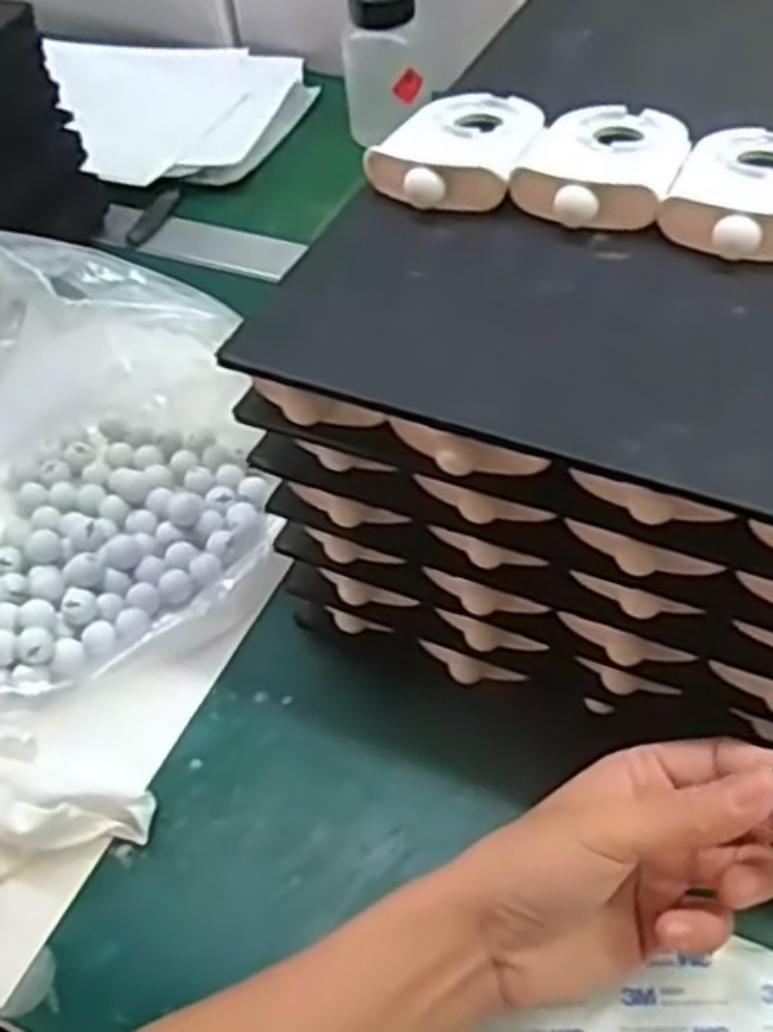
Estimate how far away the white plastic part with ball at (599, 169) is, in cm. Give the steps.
Endpoints: (514, 169), (680, 169)
Actual span ≈ 6.4 cm
Span in pixels = 680 - 514 = 166 px
Focal length ≈ 990 px
Depth = focal length * actual span / span in pixels = 990 * 6.4 / 166 = 38.2 cm
